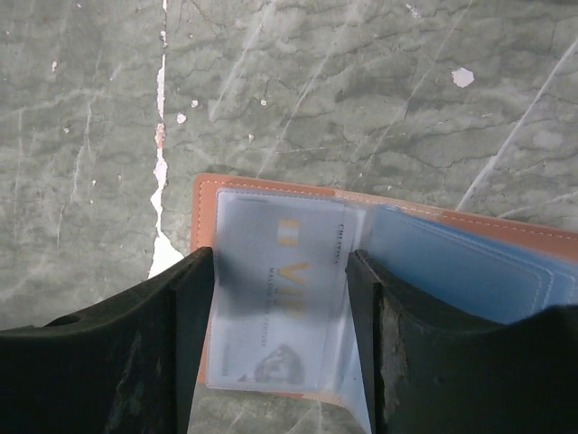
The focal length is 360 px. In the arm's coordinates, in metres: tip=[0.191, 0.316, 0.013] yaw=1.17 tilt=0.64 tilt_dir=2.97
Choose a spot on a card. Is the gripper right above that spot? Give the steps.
Card: pixel (281, 299)
Spot straight below the gripper: (288, 254)
Error right in the picture ≈ -0.003 m
Error up in the picture ≈ -0.021 m
Picture right, in the arm's axes = (cos(yaw), sin(yaw)) = (cos(1.17), sin(1.17)) = (0.390, 0.921)
Picture up, in the arm's axes = (-sin(yaw), cos(yaw)) = (-0.921, 0.390)
Move = error right × picture right + error up × picture up = -0.003 × (0.390, 0.921) + (-0.021) × (-0.921, 0.390) = (0.018, -0.011) m
Target = tip + move = (0.191, 0.316) + (0.018, -0.011) = (0.209, 0.305) m
Distance to move = √(0.018² + (-0.011)²) = 0.021 m
Lined up (within 0.02 m)? 0.021 ≥ 0.02, so no
